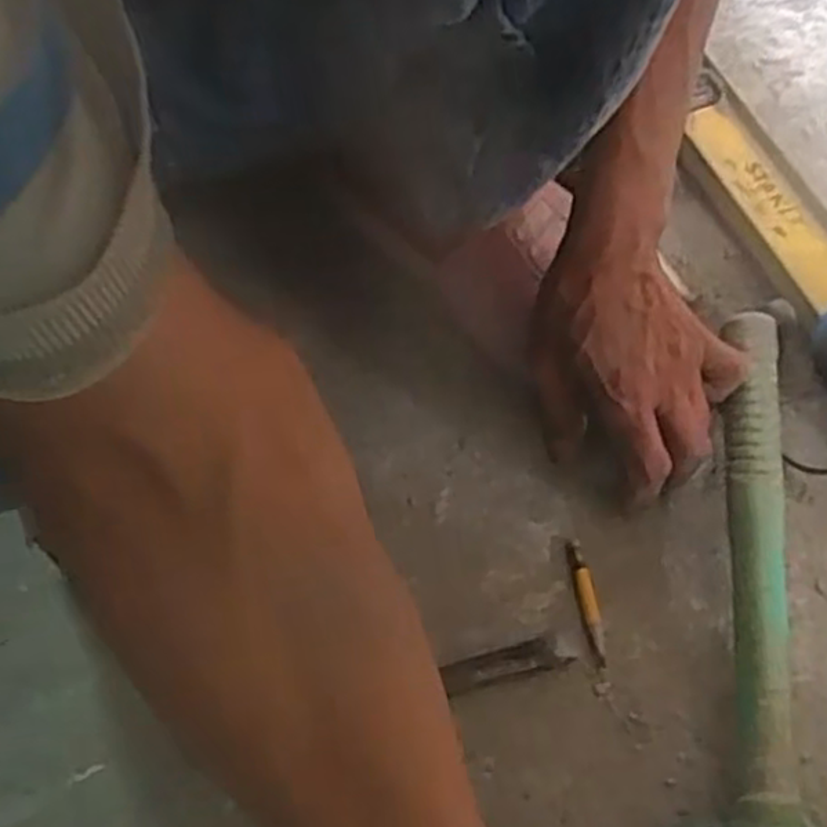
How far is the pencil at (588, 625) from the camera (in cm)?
49.7
